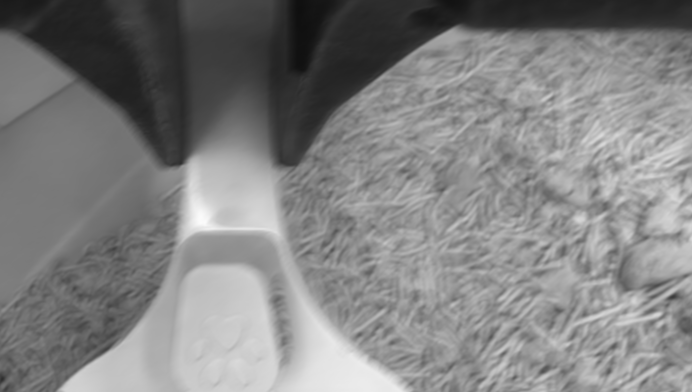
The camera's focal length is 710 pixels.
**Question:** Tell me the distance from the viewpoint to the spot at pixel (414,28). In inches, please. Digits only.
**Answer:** 3.1

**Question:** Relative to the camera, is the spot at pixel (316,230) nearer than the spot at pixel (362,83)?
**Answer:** No

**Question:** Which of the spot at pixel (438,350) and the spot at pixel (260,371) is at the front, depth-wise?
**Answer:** spot at pixel (260,371)

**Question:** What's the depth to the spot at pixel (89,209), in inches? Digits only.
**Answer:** 9.3

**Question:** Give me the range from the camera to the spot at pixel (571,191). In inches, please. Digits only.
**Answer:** 9.7

